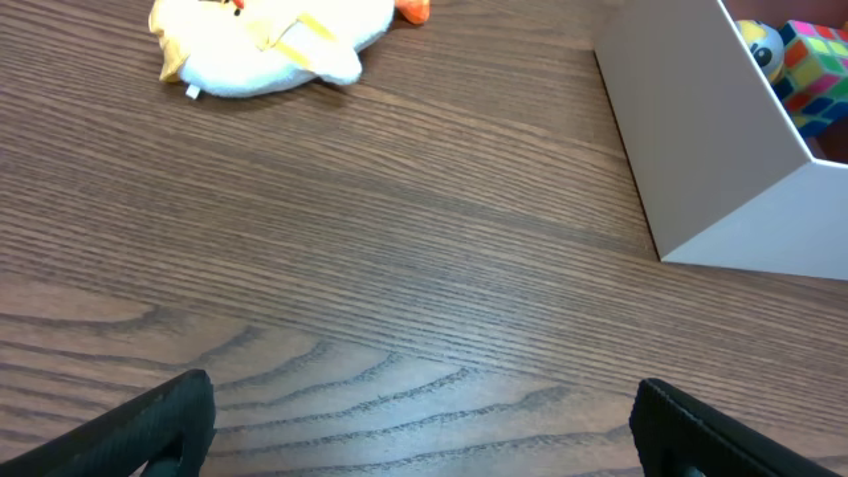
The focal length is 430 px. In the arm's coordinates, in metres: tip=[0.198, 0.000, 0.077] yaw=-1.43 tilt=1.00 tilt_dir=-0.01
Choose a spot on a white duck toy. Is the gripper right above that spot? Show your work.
White duck toy: at (245, 47)
Where the gripper would land: (372, 433)
Error right in the image ≈ -0.079 m
Error up in the image ≈ 0.171 m
Image right, in the arm's axes = (cos(yaw), sin(yaw)) = (cos(-1.43), sin(-1.43)) = (0.140, -0.990)
Image up, in the arm's axes = (-sin(yaw), cos(yaw)) = (0.990, 0.140)
Move = error right × image right + error up × image up = -0.079 × (0.140, -0.990) + 0.171 × (0.990, 0.140) = (0.158, 0.102) m
Goal = tip + move = (0.198, 0.000) + (0.158, 0.102) = (0.356, 0.102) m
Length of the move = √(0.158² + 0.102²) = 0.188 m
Lined up (within 0.02 m)? 0.188 ≥ 0.02, so no
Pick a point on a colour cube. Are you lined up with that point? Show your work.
Colour cube: at (811, 90)
Where the gripper would land: (372, 433)
Error right in the image ≈ 0.291 m
Error up in the image ≈ 0.225 m
Image right, in the arm's axes = (cos(yaw), sin(yaw)) = (cos(-1.43), sin(-1.43)) = (0.140, -0.990)
Image up, in the arm's axes = (-sin(yaw), cos(yaw)) = (0.990, 0.140)
Move = error right × image right + error up × image up = 0.291 × (0.140, -0.990) + 0.225 × (0.990, 0.140) = (0.263, -0.257) m
Goal = tip + move = (0.198, 0.000) + (0.263, -0.257) = (0.461, -0.257) m
Length of the move = √(0.263² + (-0.257)²) = 0.368 m
Lined up (within 0.02 m)? 0.368 ≥ 0.02, so no
